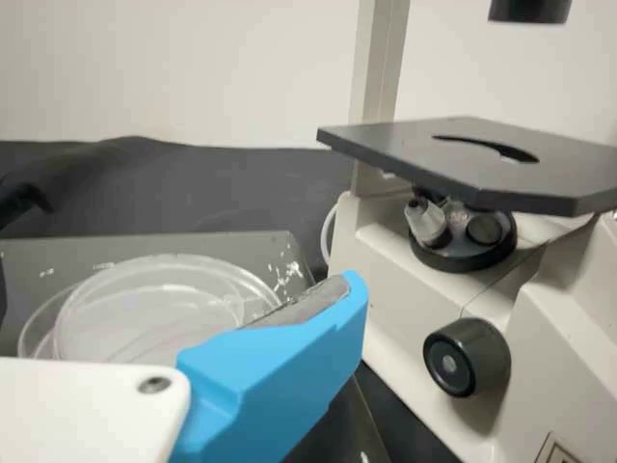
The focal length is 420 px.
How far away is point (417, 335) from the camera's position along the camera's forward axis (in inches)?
12.51

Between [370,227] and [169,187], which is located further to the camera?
[169,187]

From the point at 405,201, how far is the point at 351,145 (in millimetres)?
108

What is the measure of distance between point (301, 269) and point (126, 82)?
3.052ft

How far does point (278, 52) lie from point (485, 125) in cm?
71.2

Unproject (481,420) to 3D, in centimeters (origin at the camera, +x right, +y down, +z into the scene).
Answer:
(11.2, 12.3, 27.6)

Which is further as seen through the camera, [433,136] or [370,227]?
[370,227]

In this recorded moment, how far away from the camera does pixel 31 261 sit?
0.811 ft

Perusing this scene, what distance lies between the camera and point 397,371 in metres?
0.330

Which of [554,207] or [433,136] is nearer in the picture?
[554,207]

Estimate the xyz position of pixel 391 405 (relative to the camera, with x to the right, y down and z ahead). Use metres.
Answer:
(0.063, 0.133, 0.320)

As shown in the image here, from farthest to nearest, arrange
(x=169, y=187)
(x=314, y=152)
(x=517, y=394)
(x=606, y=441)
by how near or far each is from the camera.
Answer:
(x=314, y=152) > (x=169, y=187) > (x=517, y=394) > (x=606, y=441)

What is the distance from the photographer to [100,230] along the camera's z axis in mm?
576

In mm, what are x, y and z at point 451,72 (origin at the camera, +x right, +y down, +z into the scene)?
(308, -341, 915)

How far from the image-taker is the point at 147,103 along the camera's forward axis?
3.345 feet

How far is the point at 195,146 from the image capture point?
101.2 centimetres

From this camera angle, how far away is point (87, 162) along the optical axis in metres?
0.747

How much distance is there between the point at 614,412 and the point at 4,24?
122.4 cm

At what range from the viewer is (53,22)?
3.076 ft

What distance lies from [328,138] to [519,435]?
234mm

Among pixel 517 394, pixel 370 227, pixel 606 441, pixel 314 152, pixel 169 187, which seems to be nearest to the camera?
pixel 606 441

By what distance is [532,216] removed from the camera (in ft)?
1.083

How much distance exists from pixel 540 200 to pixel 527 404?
12.2cm
